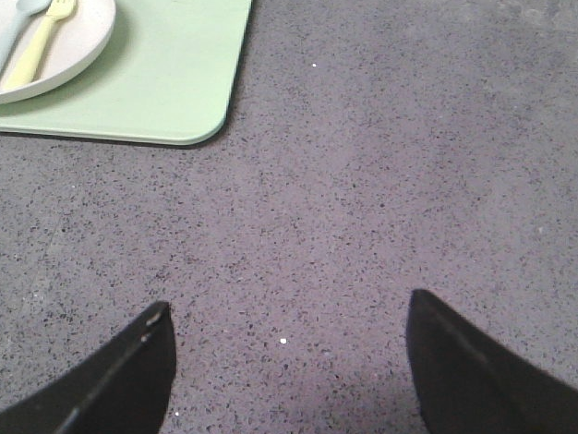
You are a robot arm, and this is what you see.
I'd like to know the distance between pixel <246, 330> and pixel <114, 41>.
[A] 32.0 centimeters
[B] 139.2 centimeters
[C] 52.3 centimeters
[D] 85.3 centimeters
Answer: A
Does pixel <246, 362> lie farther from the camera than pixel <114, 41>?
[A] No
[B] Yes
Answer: A
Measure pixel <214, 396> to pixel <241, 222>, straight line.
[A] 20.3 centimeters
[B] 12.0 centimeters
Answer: B
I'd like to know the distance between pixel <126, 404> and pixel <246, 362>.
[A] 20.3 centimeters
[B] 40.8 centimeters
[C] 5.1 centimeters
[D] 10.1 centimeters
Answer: A
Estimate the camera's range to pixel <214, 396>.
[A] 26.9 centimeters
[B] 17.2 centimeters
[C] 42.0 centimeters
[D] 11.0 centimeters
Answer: A
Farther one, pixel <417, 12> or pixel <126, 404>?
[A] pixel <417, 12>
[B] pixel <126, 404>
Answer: A
